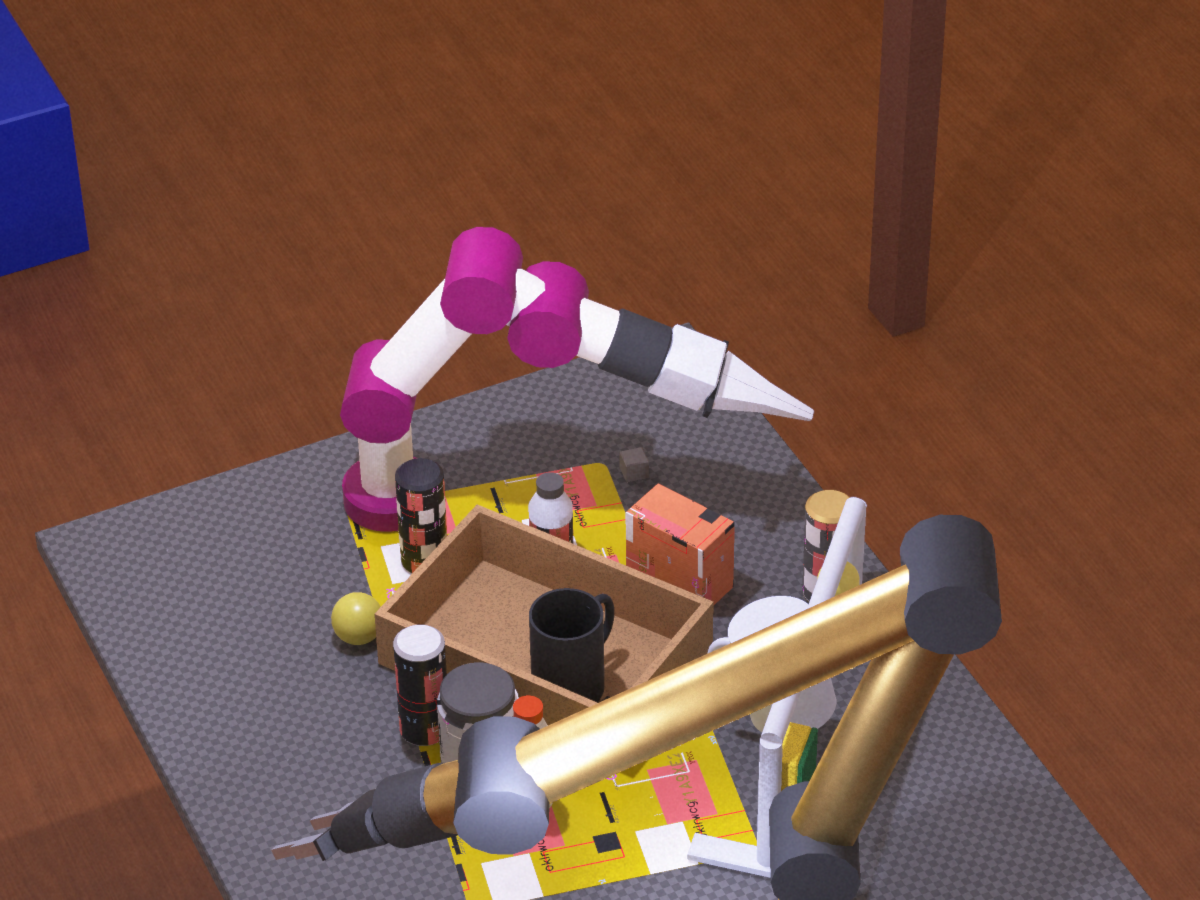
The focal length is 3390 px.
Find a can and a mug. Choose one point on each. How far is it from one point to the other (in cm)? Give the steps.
Can: at (420, 510), depth ≈ 368.7 cm
Mug: at (570, 639), depth ≈ 352.1 cm
Offset in the image plane ≈ 21.0 cm
Depth offset = 368.7 - 352.1 = 16.6 cm
Distance = sqrt(offset in the image plane^2 + depth offset^2) = sqrt(21.0^2 + 16.6^2) = 26.8 cm
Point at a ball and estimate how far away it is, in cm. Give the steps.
Position in the image: (355, 618)
Edge pixels: (350, 643), (358, 592)
Size in pixels = sqrt((358 - 350)^2 + (643 - 592)^2) = 52 px
Real size ≈ 5.5 cm
Distance from the camera = focal length * real size / size in pixels = 3390 * 5.5 / 52 = 358.6 cm
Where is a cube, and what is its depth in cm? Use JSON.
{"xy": [634, 464], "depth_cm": 385.3}
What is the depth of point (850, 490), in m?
4.844
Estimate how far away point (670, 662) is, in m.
3.566
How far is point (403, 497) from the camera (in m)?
3.682
